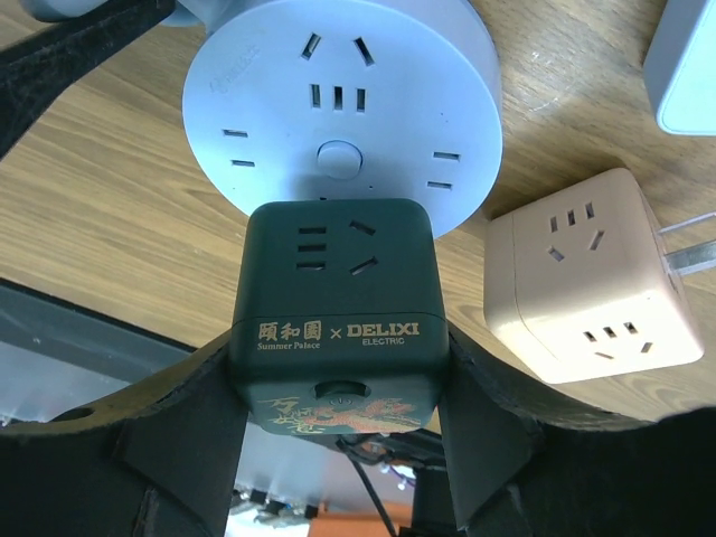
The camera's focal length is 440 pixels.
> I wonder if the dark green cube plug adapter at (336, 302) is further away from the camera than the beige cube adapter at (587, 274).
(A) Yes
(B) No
B
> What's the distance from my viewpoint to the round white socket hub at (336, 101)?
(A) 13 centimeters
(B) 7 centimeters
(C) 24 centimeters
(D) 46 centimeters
A
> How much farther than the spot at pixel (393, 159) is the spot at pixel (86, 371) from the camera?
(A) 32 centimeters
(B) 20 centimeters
A
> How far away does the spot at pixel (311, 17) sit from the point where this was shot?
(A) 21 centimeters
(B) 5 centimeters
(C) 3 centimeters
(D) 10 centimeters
D
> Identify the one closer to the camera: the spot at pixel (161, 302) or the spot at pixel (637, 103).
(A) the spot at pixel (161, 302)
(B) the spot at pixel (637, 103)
B
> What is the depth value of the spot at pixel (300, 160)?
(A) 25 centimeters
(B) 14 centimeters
B
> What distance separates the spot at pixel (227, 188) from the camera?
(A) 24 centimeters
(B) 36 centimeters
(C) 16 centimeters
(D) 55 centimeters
C
